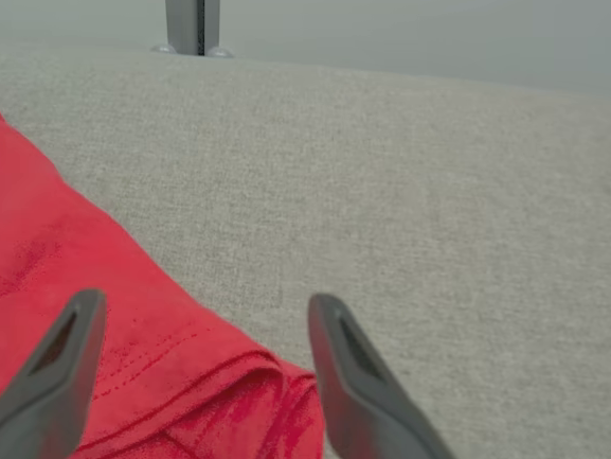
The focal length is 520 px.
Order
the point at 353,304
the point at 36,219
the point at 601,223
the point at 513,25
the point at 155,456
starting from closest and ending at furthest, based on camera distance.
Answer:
1. the point at 155,456
2. the point at 36,219
3. the point at 353,304
4. the point at 601,223
5. the point at 513,25

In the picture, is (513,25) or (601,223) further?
(513,25)

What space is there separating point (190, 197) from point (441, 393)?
0.128m

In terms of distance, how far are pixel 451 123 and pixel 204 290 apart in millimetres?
190

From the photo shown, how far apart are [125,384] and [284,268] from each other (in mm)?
82

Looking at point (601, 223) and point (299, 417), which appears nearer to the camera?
point (299, 417)

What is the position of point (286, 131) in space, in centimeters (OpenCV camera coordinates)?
(-1.1, -5.1, 27.9)

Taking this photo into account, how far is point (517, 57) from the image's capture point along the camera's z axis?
619mm

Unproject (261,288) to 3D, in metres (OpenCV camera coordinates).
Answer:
(-0.017, 0.022, 0.192)

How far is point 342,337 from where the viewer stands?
0.307 feet

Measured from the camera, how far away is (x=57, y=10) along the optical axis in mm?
601

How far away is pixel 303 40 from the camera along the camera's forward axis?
621 mm

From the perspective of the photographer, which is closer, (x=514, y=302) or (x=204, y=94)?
(x=514, y=302)

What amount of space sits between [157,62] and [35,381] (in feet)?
1.014

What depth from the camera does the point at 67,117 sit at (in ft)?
0.867

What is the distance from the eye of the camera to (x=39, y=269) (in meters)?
0.163

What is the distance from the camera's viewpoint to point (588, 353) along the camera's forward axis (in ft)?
0.641

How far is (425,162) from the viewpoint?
0.273 metres

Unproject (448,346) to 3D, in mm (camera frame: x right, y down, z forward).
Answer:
(49, 41, 187)

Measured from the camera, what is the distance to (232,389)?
142 mm

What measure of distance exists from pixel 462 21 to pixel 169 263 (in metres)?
0.512

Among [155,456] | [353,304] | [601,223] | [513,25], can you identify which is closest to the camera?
[155,456]

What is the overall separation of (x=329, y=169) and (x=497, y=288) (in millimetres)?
93
